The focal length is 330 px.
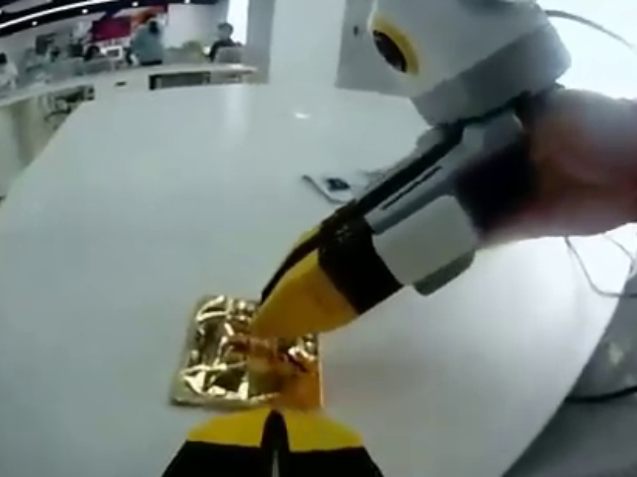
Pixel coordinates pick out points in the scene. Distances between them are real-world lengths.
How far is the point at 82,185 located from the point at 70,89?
7.634ft

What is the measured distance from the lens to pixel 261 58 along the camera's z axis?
251.9 centimetres

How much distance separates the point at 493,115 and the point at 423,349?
0.393 feet

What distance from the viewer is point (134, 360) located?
127 mm

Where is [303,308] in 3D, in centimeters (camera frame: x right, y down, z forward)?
(-0.6, 2.7, 12.2)

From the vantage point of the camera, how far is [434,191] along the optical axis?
0.324 feet

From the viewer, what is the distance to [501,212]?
9.3 cm

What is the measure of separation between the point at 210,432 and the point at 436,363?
0.120 m

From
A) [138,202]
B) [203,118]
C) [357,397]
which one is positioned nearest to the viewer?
[357,397]

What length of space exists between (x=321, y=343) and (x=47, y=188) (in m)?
0.331

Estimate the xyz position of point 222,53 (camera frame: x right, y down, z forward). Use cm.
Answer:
(-106.0, -221.9, 331.7)

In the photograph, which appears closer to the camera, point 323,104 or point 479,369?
point 479,369

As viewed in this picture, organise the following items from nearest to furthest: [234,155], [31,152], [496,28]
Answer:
[496,28]
[234,155]
[31,152]

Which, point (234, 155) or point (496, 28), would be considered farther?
point (234, 155)

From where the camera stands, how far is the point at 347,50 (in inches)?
124.19

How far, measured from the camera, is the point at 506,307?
0.200 meters

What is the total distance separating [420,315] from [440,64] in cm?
13.6

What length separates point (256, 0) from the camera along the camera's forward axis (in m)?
2.353

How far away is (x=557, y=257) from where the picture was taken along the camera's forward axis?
279 millimetres

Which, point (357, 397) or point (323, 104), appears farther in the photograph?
point (323, 104)

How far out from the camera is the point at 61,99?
2.992 meters

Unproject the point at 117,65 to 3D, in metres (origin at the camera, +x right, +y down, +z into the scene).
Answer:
(-2.381, -2.208, 3.067)

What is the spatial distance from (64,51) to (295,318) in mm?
5682
